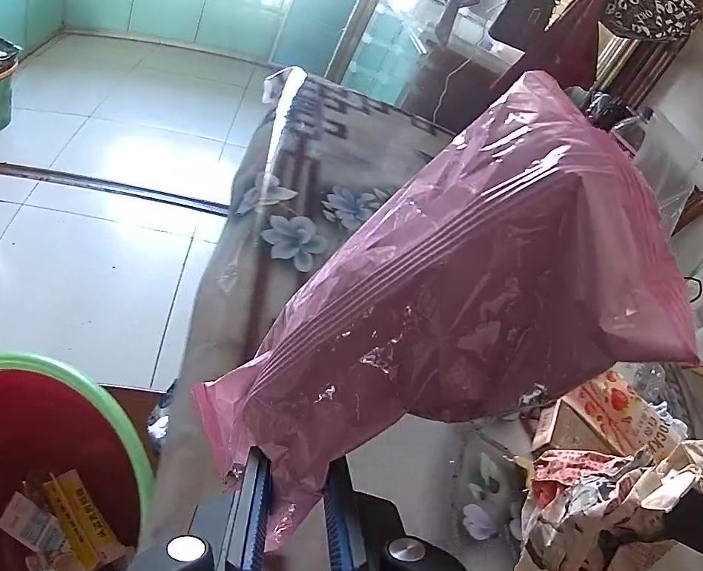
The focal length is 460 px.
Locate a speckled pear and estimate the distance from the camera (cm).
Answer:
not in view
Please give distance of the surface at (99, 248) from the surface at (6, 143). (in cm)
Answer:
roughly 73.0 cm
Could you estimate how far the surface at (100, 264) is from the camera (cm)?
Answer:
roughly 114.3 cm
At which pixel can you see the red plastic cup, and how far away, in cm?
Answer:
no red plastic cup in this image
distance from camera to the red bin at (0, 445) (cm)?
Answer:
roughly 33.1 cm
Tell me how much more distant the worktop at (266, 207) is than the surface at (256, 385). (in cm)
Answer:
roughly 29.4 cm
